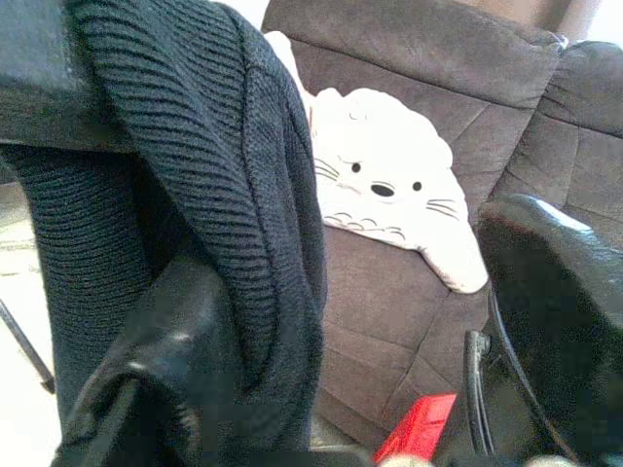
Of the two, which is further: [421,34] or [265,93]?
[421,34]

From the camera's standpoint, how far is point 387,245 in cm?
76.2

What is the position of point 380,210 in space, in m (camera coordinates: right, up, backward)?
(0.125, 0.034, -0.728)

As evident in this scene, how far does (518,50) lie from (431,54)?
18.9cm

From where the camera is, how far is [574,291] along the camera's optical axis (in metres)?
0.06

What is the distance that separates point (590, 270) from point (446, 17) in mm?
1056

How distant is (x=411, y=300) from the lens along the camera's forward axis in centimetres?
68.3

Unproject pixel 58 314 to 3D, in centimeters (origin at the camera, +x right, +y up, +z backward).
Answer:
(-5.1, -1.7, -7.9)

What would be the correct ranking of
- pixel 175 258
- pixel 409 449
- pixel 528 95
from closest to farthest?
pixel 175 258 < pixel 409 449 < pixel 528 95

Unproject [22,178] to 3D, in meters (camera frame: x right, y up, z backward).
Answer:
(-0.058, 0.010, -0.078)

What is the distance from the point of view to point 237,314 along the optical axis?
0.07 metres

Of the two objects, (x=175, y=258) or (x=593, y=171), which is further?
(x=593, y=171)

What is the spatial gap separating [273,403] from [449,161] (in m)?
0.75

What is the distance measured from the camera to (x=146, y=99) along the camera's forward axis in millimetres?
55

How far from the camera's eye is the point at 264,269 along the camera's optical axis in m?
0.07

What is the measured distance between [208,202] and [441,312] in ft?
2.22

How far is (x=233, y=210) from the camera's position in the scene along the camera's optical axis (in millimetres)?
66

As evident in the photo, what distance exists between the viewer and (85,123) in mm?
65

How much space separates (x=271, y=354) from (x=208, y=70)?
0.05 m

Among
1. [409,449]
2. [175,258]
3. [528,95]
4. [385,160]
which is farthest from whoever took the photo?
[528,95]

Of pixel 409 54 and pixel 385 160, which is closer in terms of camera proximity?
pixel 385 160

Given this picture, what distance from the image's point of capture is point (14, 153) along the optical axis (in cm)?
7.4
